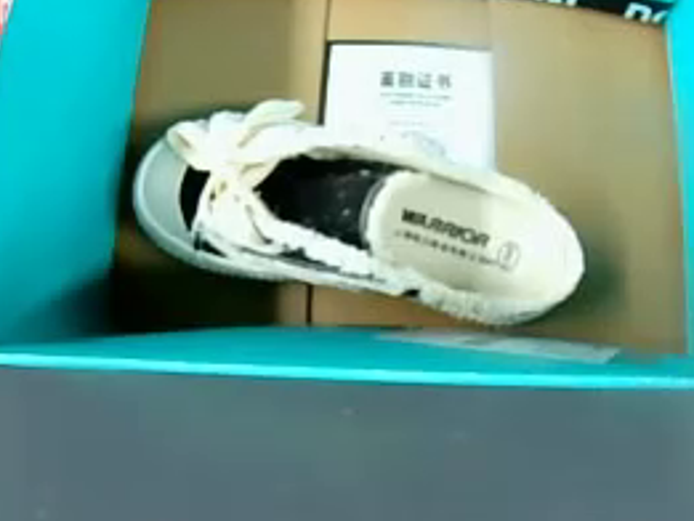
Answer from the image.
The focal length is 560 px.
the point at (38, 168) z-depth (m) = 0.270
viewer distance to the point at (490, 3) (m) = 0.365
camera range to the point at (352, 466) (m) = 0.334
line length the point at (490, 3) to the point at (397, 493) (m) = 0.340
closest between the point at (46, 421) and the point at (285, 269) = point at (285, 269)
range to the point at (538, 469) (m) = 0.322
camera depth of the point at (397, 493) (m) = 0.329
